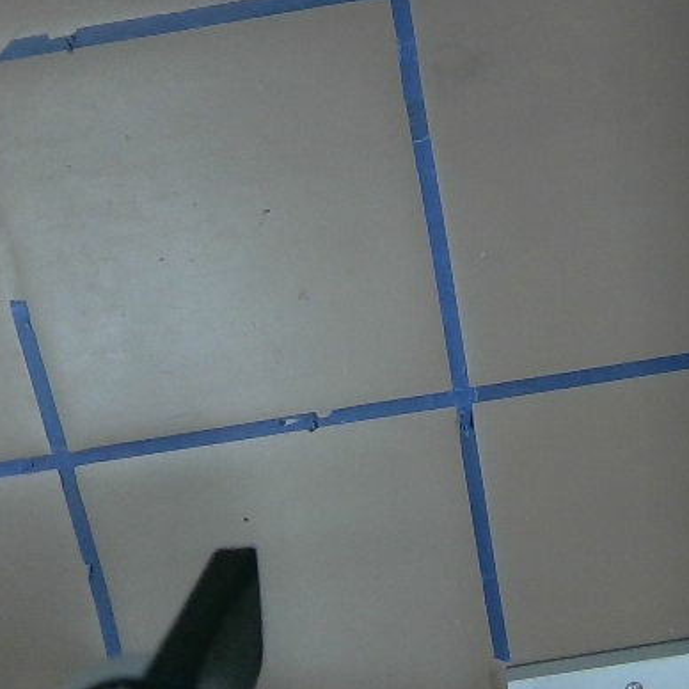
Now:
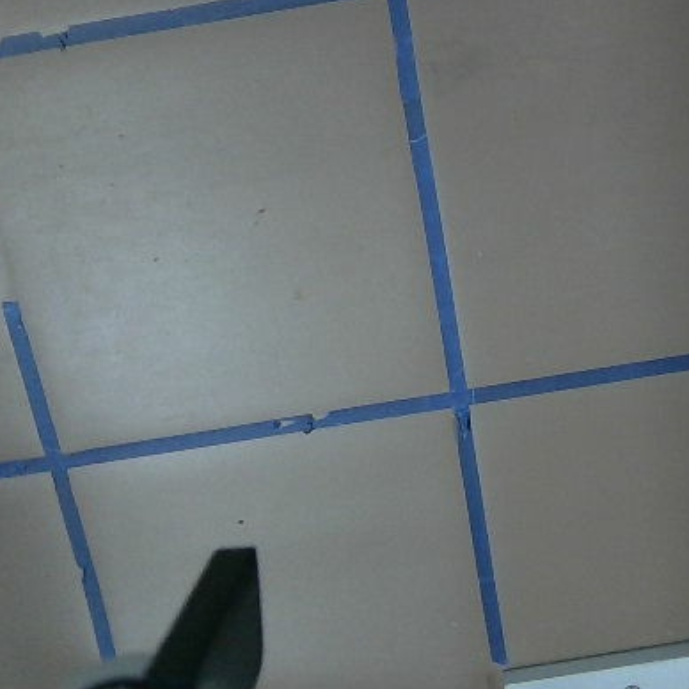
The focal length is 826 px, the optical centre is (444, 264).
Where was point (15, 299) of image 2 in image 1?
[22, 298]
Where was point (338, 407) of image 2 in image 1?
[342, 405]
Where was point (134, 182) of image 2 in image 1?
[140, 182]
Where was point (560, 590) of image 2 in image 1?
[562, 588]
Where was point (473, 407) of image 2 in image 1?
[475, 405]
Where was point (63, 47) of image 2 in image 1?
[71, 49]
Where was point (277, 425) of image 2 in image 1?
[282, 423]
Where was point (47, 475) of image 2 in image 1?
[54, 472]
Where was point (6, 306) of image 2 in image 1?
[13, 305]
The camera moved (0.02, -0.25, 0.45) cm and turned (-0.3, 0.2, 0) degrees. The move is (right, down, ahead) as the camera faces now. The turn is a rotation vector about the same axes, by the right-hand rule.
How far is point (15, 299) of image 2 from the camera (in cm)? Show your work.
Same point in image 1: (22, 298)
Lens distortion: small
With the camera's turn undone = (22, 298) rotated by (0.3, -0.2, 0) degrees = (18, 294)
Shift in y = 294 - 299 = -5 px, too small to triangulate
Estimated depth ≈ 47.6 cm
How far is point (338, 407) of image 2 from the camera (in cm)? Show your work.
Same point in image 1: (342, 405)
Lens distortion: small
With the camera's turn undone = (342, 405) rotated by (0.3, -0.2, 0) degrees = (339, 401)
Shift in y = 401 - 407 = -6 px, too small to triangulate
Estimated depth ≈ 49.5 cm
